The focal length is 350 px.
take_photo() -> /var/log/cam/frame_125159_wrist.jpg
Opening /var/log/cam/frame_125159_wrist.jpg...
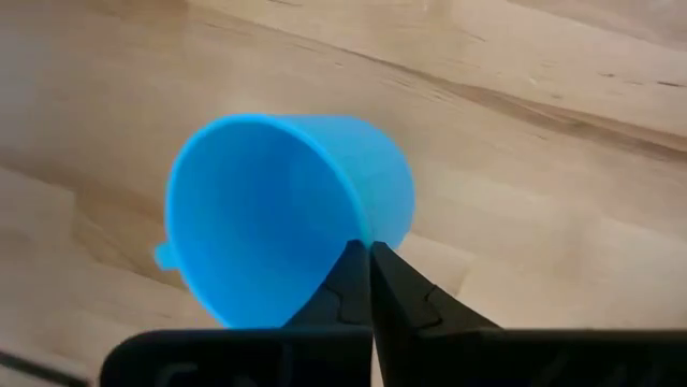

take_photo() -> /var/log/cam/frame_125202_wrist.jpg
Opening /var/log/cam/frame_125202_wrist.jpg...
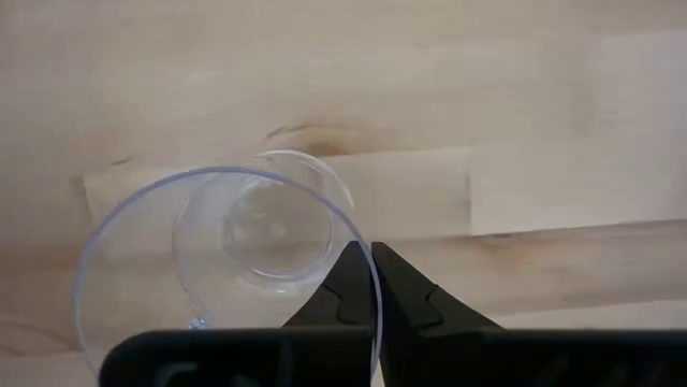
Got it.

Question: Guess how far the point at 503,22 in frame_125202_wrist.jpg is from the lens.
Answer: 16.0cm.

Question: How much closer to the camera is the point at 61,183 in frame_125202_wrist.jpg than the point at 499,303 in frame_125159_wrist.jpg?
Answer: 5.1cm.

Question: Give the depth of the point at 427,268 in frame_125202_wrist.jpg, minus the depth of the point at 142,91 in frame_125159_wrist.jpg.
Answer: -3.9cm.

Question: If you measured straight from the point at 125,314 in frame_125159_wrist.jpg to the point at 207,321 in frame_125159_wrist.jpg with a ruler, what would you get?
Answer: 6.6cm.

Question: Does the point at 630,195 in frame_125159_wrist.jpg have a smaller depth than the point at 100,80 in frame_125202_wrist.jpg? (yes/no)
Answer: No.

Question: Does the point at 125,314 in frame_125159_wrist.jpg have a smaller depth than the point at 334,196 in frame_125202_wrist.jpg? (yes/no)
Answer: No.

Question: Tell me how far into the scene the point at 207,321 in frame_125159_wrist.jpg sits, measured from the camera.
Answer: 24.9cm.

